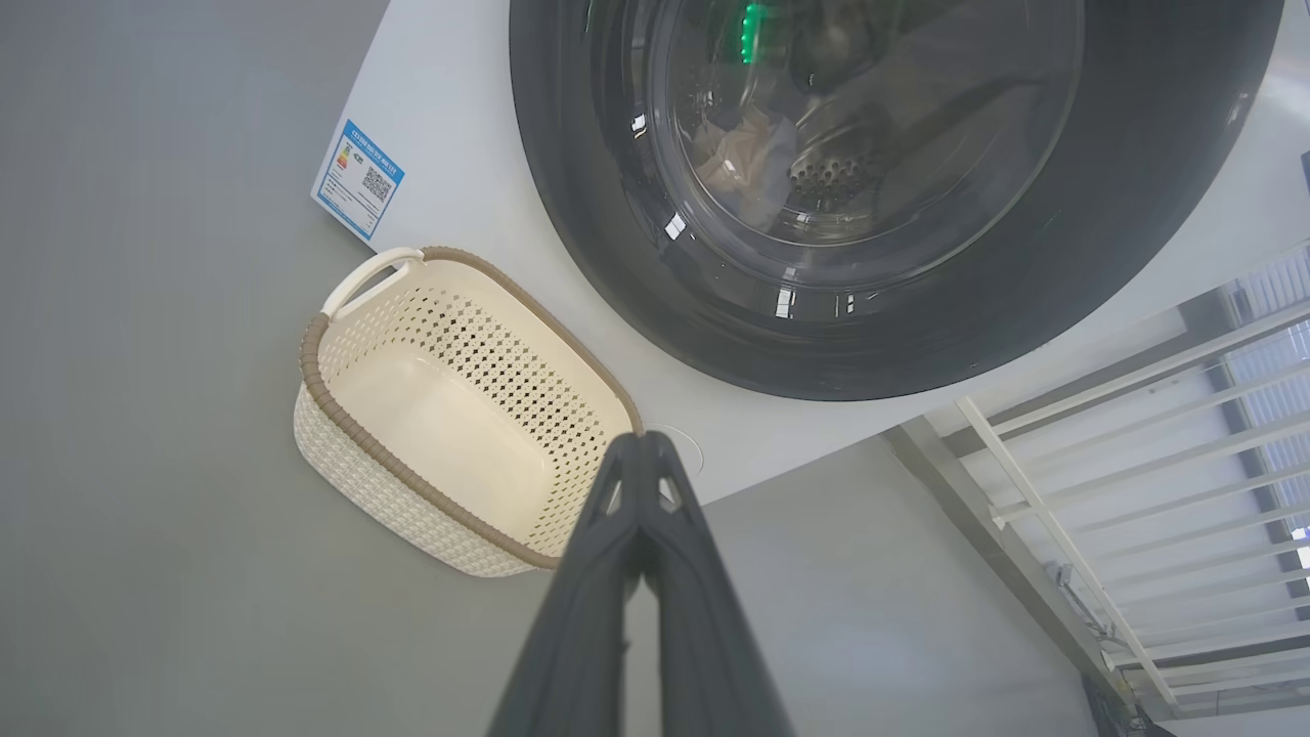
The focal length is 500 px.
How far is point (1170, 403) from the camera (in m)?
1.082
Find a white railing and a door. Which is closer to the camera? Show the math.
White railing: pixel (1044, 515), depth ≈ 132.1 cm
Door: pixel (1126, 204), depth ≈ 30.5 cm
Comparison: 30.5 < 132.1
Closer to the camera: door
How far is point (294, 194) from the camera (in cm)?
51.3
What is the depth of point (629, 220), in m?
0.405
